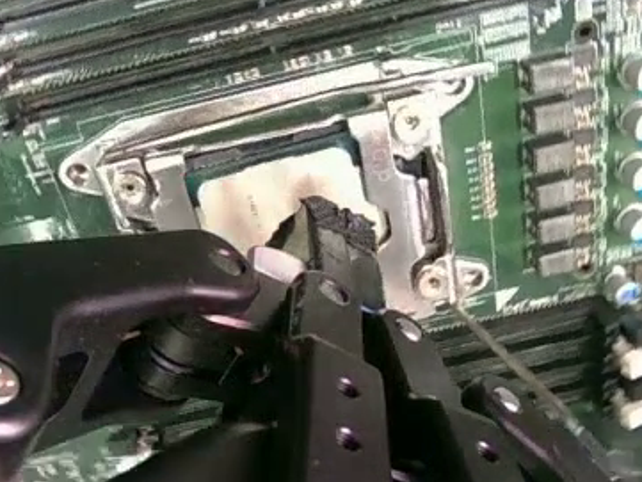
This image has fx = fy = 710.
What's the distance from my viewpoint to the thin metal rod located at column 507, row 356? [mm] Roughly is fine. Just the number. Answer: 212
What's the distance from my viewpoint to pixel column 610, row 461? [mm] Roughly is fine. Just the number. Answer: 214
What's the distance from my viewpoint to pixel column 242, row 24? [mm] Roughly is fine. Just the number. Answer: 160
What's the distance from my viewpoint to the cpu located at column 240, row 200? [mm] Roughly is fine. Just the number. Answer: 173
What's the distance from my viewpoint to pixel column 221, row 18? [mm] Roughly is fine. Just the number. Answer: 158
